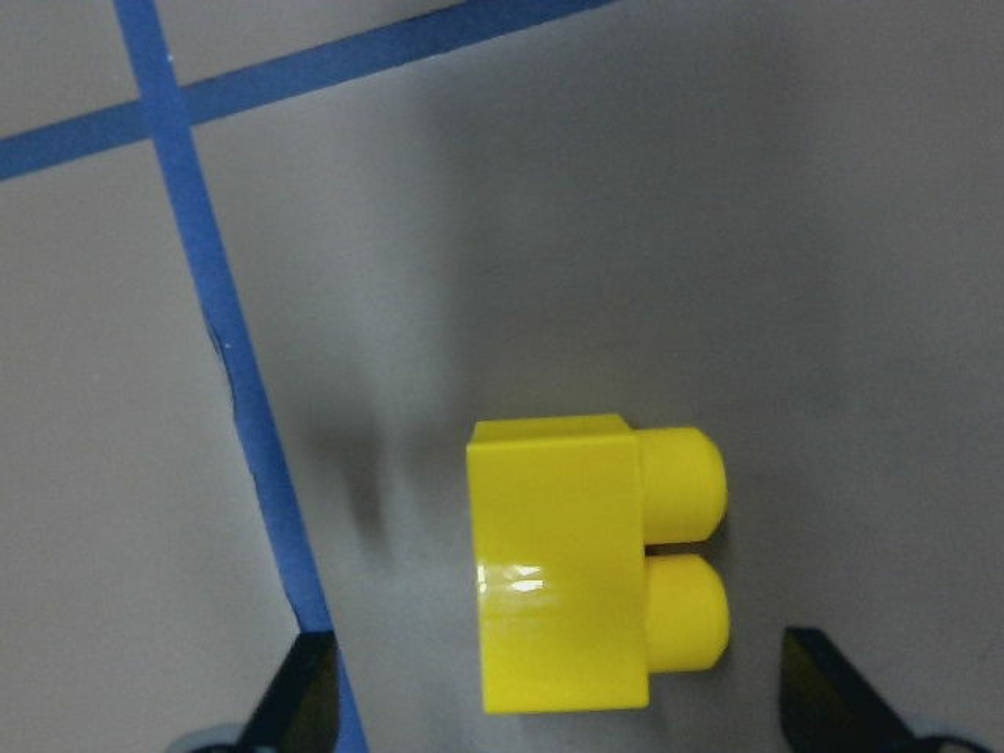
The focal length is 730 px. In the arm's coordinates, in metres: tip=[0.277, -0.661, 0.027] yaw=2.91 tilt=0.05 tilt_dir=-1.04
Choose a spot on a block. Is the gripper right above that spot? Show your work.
Block: at (589, 557)
Spot straight below the gripper: (562, 640)
Error right in the image ≈ 0.006 m
Error up in the image ≈ 0.020 m
Image right, in the arm's axes = (cos(yaw), sin(yaw)) = (cos(2.91), sin(2.91)) = (-0.973, 0.230)
Image up, in the arm's axes = (-sin(yaw), cos(yaw)) = (-0.230, -0.973)
Move = error right · image right + error up · image up = 0.006 · (-0.973, 0.230) + 0.020 · (-0.230, -0.973) = (-0.010, -0.018) m
New position = tip + move = (0.277, -0.661) + (-0.010, -0.018) = (0.267, -0.679) m
Distance to move = √((-0.010)² + (-0.018)²) = 0.021 m
Lined up (within 0.02 m)? 0.021 ≥ 0.02, so no
